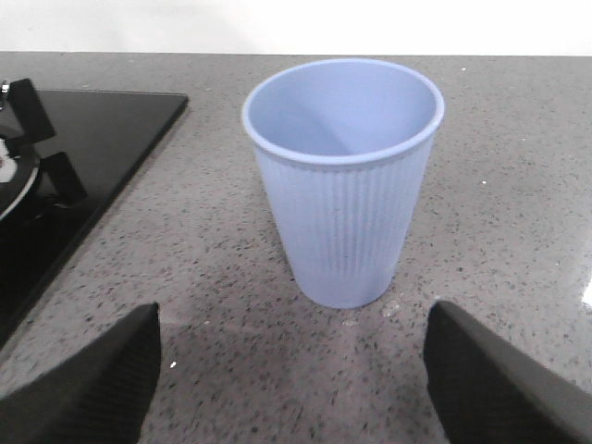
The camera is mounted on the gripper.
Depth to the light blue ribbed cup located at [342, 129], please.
I'd estimate 22 cm.
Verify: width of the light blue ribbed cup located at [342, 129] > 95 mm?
No.
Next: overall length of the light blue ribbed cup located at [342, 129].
11 cm end to end.
